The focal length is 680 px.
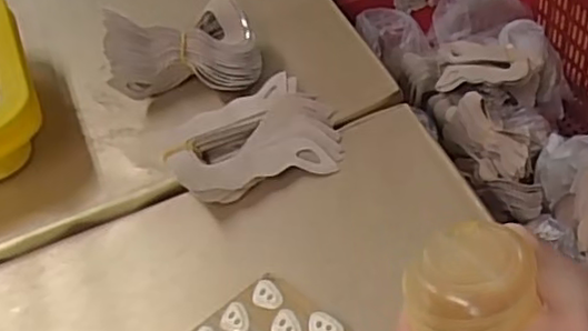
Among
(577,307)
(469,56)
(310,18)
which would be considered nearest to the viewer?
(577,307)

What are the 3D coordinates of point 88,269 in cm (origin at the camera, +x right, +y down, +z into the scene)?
(-13.2, 7.0, 50.9)

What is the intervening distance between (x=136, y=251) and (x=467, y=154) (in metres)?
0.45

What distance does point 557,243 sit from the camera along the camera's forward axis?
72.1 centimetres

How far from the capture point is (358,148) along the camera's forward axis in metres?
0.54

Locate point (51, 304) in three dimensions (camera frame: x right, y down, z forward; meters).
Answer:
(-0.150, 0.090, 0.494)

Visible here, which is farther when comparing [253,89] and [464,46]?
[464,46]

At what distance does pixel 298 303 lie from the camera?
0.45m

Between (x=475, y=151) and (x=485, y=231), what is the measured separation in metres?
0.57

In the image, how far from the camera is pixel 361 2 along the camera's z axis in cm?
95.4

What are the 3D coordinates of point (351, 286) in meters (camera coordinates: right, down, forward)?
(0.040, 0.079, 0.452)

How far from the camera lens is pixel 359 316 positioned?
1.427 feet

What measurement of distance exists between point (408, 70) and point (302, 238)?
0.47 metres

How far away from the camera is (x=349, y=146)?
1.761 ft

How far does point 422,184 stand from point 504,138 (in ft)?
1.09

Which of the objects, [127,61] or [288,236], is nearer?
[288,236]

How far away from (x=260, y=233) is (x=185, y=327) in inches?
3.10

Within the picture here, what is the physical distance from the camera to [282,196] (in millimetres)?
518

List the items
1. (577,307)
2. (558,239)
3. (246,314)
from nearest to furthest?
(577,307), (246,314), (558,239)

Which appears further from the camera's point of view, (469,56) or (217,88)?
(469,56)

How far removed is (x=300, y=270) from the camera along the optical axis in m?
0.47

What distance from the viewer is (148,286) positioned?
49.2 centimetres

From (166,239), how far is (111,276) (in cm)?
4.1
